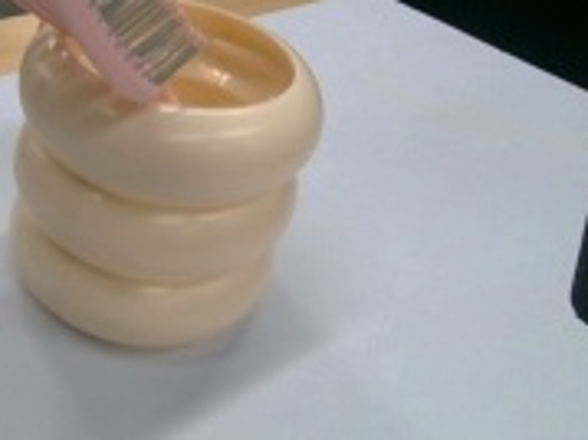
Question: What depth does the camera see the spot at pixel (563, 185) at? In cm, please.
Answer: 43.2

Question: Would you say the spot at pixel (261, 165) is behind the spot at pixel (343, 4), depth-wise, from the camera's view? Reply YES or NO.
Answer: NO

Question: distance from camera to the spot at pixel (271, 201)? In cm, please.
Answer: 24.5

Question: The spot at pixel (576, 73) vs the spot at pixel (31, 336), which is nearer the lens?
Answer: spot at pixel (31, 336)

